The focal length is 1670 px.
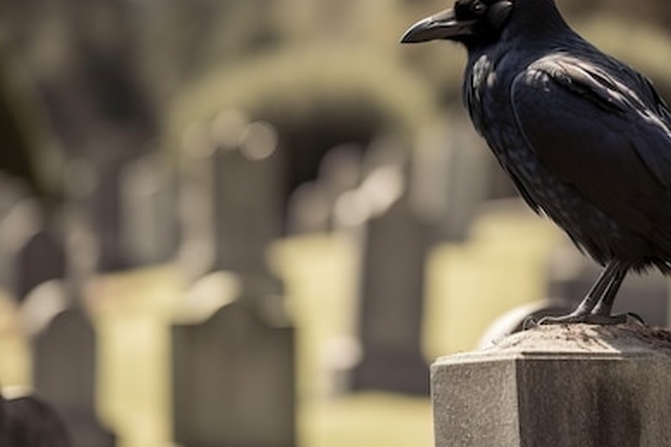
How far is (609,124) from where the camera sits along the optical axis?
14.8 ft

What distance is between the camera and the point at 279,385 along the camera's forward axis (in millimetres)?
11946

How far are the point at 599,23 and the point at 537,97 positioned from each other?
2627 cm

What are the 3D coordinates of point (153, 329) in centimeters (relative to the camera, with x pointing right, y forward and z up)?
(-199, 1838, -116)

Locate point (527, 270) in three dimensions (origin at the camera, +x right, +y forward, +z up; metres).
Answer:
(2.01, 17.47, -0.50)

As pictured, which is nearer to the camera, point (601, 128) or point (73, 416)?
point (601, 128)

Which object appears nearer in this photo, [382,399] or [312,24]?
[382,399]

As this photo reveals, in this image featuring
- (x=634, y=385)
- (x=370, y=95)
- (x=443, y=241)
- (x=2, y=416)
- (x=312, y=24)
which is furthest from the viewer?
(x=312, y=24)

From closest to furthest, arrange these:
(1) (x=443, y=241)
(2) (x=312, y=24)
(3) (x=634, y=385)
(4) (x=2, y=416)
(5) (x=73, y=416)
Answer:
(3) (x=634, y=385) < (4) (x=2, y=416) < (5) (x=73, y=416) < (1) (x=443, y=241) < (2) (x=312, y=24)

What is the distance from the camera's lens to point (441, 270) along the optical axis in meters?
18.7

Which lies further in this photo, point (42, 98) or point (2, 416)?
point (42, 98)

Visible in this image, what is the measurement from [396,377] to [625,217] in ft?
34.2

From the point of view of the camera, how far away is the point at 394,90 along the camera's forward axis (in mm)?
28910

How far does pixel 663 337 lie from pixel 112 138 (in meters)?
47.6

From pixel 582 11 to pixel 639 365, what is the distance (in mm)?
28008

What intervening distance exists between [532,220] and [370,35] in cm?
1764

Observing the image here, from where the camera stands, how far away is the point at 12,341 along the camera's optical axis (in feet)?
62.3

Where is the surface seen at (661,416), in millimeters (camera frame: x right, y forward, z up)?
(868, 4435, -515)

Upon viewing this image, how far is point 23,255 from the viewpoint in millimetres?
19961

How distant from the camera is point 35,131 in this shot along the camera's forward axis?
1243 inches

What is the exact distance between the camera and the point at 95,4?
52707mm

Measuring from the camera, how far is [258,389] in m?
11.9

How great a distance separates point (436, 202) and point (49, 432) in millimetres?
15964
